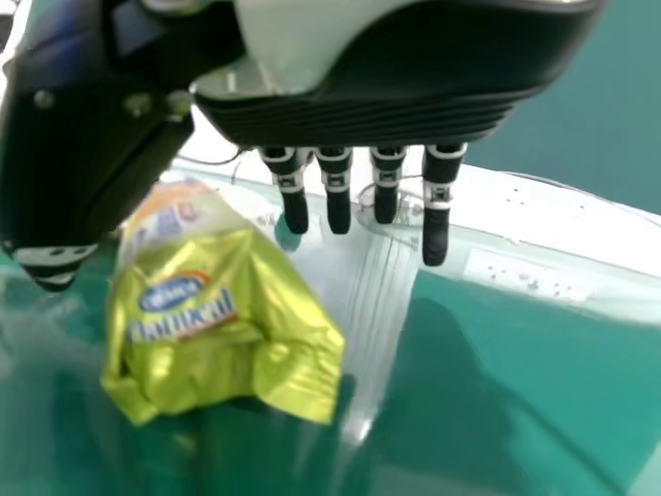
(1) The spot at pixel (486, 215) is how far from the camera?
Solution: 57.5 cm
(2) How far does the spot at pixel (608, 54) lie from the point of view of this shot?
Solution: 53.3 cm
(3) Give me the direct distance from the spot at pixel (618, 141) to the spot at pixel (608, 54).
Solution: 15.2 cm
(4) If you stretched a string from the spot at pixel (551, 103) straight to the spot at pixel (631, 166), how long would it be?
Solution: 18.2 cm
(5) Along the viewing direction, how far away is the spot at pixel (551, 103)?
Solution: 58.4 cm
